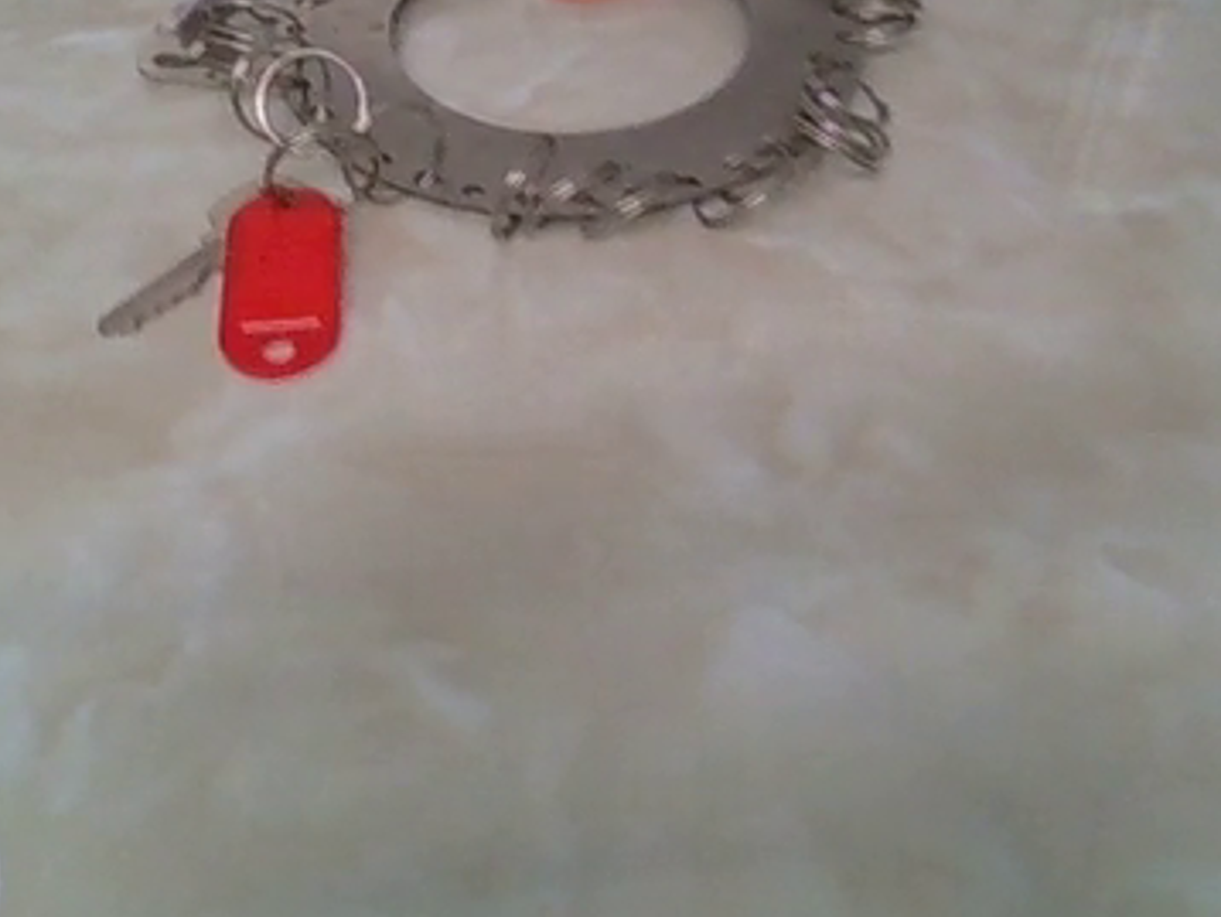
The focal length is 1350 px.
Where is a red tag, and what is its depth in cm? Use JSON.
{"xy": [281, 236], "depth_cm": 26.0}
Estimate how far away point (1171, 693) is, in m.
0.20
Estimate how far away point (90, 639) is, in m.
0.20
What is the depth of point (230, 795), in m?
0.18
